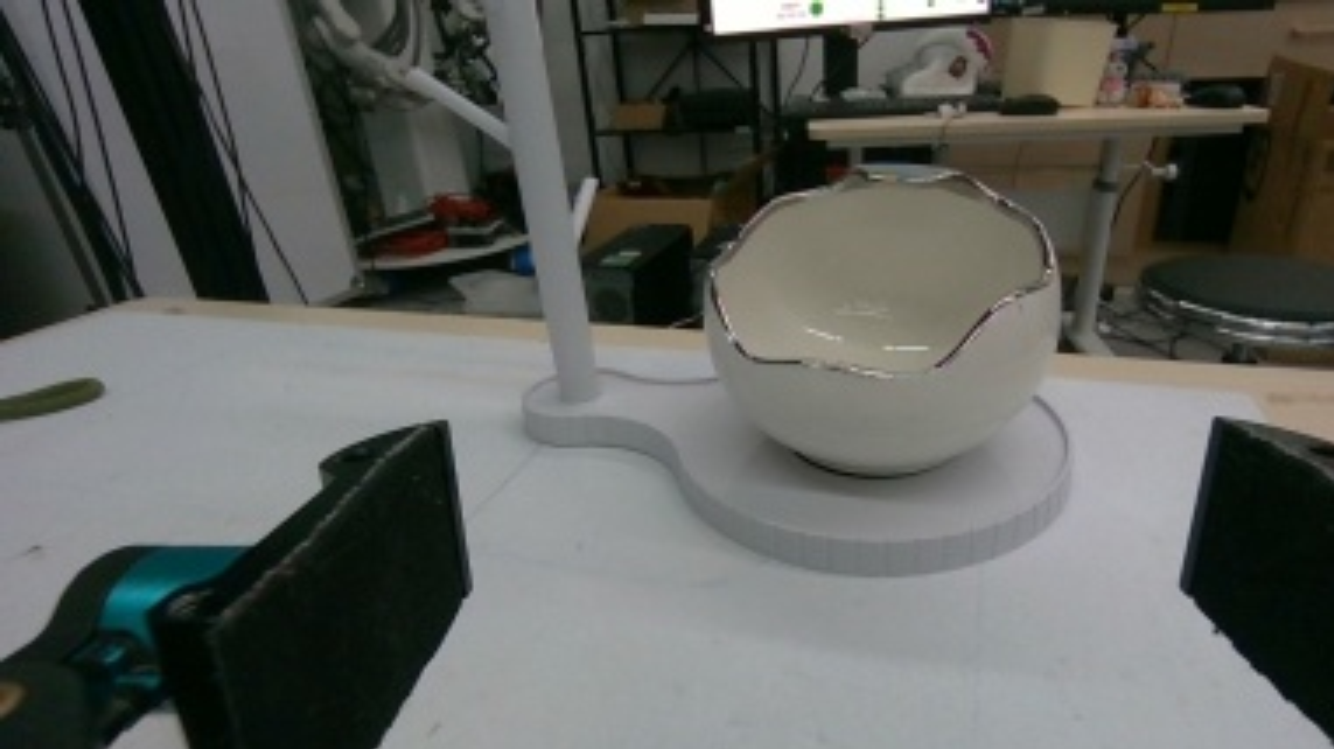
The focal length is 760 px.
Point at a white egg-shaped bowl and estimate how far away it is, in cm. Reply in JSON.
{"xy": [884, 292], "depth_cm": 33.9}
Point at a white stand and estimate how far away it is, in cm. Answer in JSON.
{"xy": [936, 519], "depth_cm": 27.1}
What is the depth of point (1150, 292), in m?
1.055
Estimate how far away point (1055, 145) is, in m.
2.121
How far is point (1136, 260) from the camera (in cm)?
223.3
